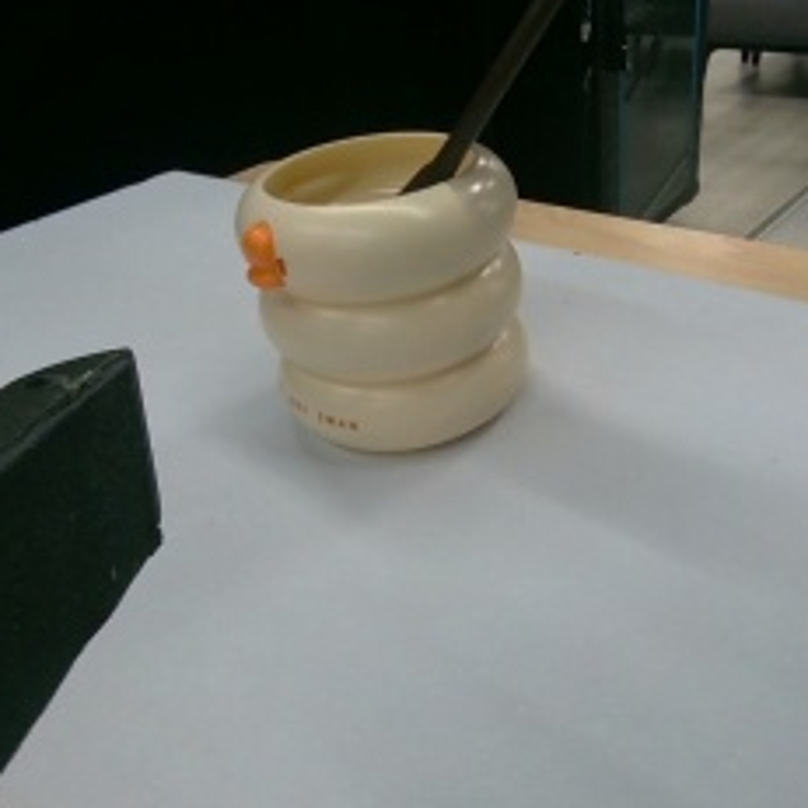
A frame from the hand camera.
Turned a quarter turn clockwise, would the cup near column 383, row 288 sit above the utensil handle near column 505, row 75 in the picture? Yes.
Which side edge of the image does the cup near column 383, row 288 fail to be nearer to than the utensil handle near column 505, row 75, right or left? Right.
